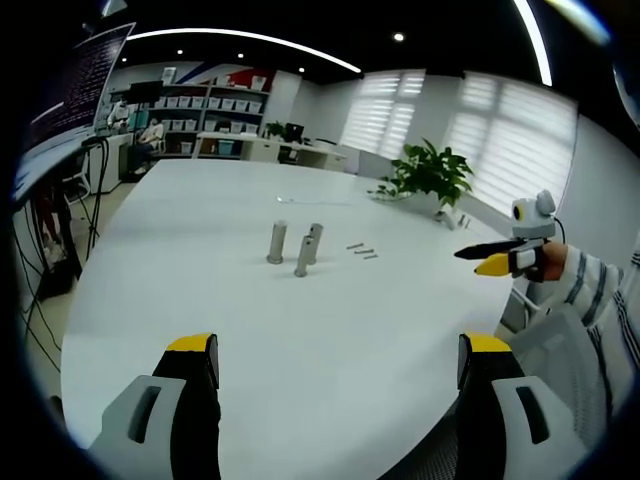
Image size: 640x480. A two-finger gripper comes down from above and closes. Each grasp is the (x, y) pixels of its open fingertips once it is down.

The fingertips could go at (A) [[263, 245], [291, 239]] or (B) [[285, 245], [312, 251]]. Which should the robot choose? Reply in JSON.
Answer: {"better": "A", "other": "finger_hits_object"}

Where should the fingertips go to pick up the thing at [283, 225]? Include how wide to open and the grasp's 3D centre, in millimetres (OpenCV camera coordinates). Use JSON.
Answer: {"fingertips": [[264, 239], [290, 244]], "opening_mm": 41, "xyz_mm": [-85, -5, 310]}

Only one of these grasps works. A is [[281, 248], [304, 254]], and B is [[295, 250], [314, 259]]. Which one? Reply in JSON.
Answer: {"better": "B", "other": "finger_hits_object"}

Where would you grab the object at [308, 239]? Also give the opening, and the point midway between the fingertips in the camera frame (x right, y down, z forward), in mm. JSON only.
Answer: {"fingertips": [[292, 253], [316, 259]], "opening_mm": 35, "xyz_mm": [-42, 16, 300]}

